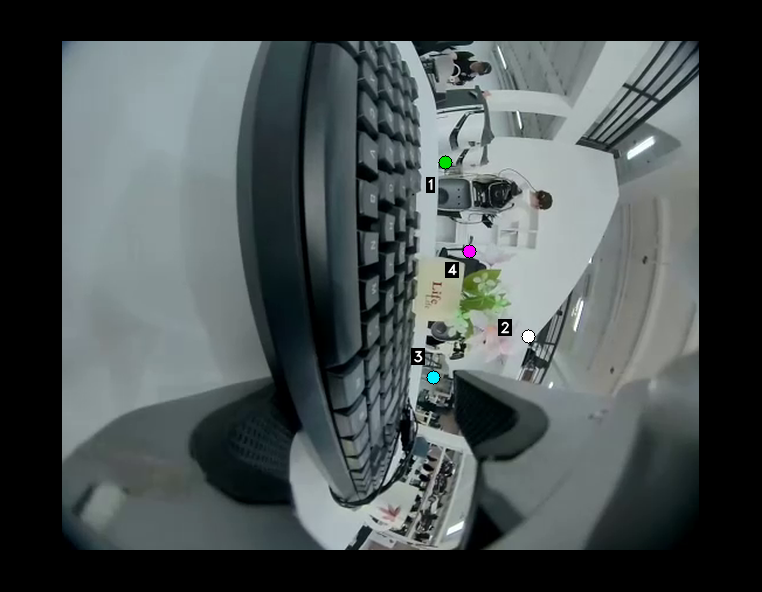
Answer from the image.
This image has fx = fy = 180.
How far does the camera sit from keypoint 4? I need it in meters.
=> 2.70
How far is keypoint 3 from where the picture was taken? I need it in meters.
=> 5.19
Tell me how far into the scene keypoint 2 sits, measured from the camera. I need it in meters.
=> 2.60
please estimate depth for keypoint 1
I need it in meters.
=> 2.14
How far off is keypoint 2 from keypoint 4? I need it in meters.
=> 1.90
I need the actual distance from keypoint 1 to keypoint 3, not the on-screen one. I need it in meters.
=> 5.53
